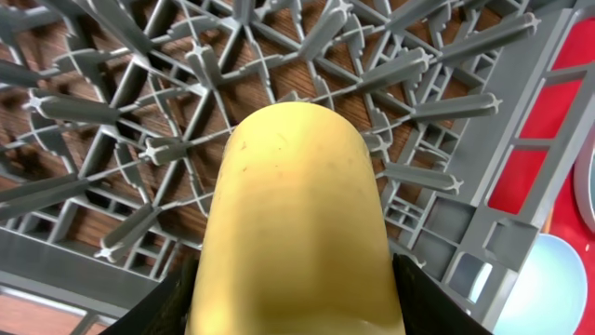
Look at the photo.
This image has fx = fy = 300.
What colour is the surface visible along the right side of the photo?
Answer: The surface along the right side is red.
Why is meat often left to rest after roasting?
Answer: Resting helps the meat hold on to its juices when it is cut.
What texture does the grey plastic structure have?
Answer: It has an open lattice with many upright prongs.
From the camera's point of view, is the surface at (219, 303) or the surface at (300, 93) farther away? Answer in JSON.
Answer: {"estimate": "surface at (300, 93)"}
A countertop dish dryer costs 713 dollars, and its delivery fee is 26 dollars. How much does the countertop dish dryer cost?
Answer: The countertop dish dryer costs 713 dollars.
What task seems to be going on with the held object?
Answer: Moving it at a dish rack
